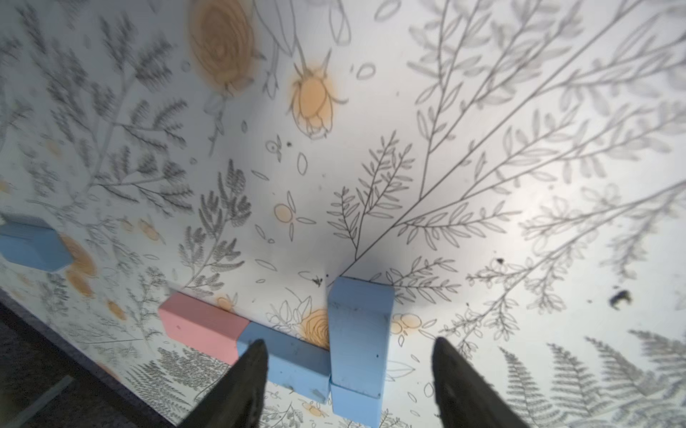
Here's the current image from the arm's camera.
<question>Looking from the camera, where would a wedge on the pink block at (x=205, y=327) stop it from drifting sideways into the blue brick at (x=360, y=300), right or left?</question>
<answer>right</answer>
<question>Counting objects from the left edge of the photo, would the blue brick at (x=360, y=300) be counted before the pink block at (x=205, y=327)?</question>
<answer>no</answer>
